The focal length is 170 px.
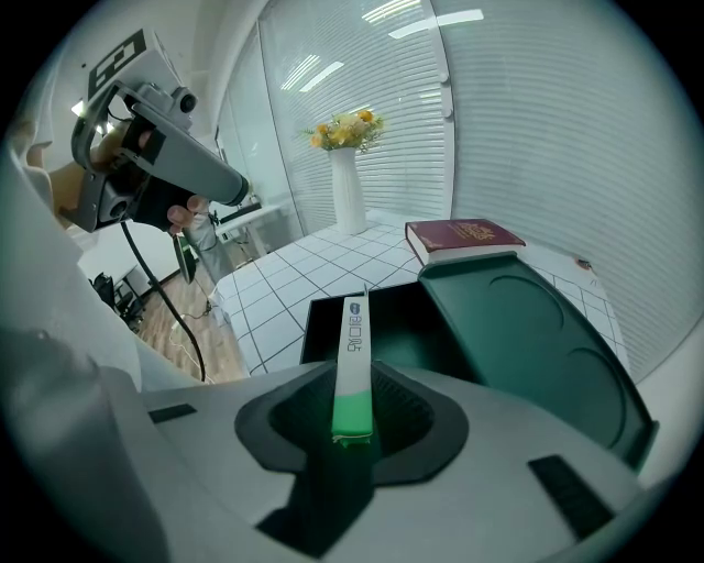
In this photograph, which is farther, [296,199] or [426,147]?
[296,199]

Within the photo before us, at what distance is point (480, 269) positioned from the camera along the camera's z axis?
159 millimetres

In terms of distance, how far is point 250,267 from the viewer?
41.2cm

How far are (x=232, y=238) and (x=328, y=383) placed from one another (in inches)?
106.44

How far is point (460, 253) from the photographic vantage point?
260 mm

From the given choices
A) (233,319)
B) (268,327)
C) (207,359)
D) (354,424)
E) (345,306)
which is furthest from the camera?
(207,359)

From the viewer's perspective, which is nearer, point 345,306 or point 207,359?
point 345,306

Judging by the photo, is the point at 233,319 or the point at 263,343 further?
the point at 233,319

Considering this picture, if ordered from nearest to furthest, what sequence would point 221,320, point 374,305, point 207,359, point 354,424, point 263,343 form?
point 354,424, point 374,305, point 263,343, point 221,320, point 207,359

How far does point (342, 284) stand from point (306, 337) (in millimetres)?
159

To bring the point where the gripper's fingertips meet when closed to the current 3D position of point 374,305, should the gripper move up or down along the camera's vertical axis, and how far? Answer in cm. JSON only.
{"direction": "up", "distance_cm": 2.5}

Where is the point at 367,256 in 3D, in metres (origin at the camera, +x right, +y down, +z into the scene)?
(0.031, -0.051, 0.361)

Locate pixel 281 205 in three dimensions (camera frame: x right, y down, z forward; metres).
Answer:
(-0.663, -0.683, 1.363)

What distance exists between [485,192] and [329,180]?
73.8cm

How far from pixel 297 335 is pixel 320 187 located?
0.935m

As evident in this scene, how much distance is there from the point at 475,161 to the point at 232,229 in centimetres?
170.9

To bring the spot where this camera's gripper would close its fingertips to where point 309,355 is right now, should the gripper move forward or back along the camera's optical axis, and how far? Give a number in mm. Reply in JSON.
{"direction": "forward", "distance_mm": 34}

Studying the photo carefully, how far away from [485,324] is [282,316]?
0.258m

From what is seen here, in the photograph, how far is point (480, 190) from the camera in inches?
15.32

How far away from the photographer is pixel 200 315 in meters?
1.453

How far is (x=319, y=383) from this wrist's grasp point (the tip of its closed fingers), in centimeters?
2.7

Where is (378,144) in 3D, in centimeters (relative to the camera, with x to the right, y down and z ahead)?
(9.4, -51.1, 52.0)

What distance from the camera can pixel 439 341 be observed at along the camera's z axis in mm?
135

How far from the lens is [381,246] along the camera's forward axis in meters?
0.393

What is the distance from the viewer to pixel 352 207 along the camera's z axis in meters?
0.444

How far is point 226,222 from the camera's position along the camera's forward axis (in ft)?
4.787

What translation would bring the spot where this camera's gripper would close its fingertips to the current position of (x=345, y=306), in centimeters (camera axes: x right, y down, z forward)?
(0.0, -3.1, 3.1)
